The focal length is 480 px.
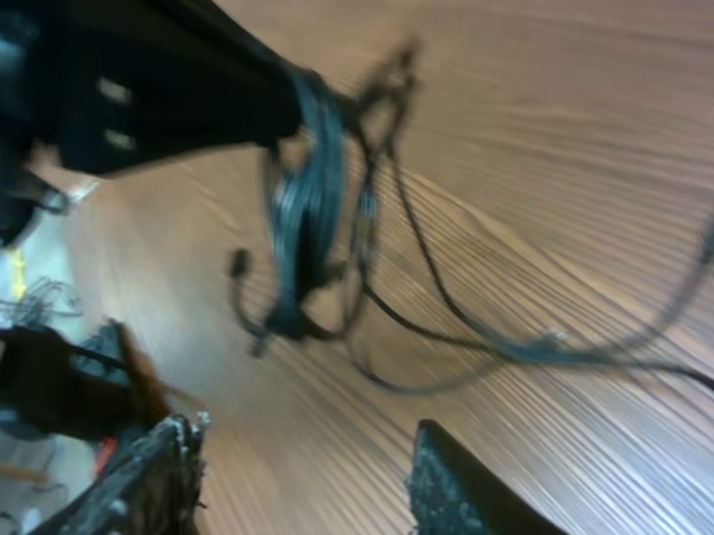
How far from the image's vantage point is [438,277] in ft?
1.358

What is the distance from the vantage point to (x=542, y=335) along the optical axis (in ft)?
1.154

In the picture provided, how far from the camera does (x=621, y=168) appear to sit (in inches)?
15.19

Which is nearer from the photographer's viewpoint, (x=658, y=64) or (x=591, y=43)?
(x=658, y=64)

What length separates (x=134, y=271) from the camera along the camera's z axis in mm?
648

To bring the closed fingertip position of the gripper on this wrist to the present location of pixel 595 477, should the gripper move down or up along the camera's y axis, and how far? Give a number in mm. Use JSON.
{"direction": "down", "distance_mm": 90}

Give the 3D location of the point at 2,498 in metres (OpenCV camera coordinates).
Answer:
(-1.251, 0.819, 1.579)

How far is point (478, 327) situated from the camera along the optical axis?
1.235ft

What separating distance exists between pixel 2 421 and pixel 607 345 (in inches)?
18.25

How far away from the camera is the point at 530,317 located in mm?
362

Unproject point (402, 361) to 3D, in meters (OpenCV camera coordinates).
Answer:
(0.035, 0.076, 0.391)

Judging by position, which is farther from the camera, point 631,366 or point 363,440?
point 363,440

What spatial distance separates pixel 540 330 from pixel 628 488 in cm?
10.7

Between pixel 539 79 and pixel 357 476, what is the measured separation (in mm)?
389

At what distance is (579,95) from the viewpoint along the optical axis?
438mm

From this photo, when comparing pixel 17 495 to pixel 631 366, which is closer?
pixel 631 366

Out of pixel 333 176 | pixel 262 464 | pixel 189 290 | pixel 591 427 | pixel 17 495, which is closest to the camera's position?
pixel 333 176

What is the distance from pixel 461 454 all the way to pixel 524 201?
0.365m

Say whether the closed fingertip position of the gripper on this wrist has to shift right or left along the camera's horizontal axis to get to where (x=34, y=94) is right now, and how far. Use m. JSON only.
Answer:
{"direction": "left", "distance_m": 0.074}

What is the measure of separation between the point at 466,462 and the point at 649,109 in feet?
1.373

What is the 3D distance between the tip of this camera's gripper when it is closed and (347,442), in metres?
0.302

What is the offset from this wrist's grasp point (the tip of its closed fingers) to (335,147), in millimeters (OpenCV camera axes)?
(3, -69, 44)

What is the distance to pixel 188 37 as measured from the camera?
138mm

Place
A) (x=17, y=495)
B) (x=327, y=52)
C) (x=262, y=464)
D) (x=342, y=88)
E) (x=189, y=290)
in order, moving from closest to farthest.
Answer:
(x=262, y=464) < (x=189, y=290) < (x=342, y=88) < (x=327, y=52) < (x=17, y=495)

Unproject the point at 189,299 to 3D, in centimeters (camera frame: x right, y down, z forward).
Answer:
(-20.0, 3.8, 55.8)

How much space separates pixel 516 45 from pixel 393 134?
150mm

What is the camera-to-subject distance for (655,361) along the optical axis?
12.31 inches
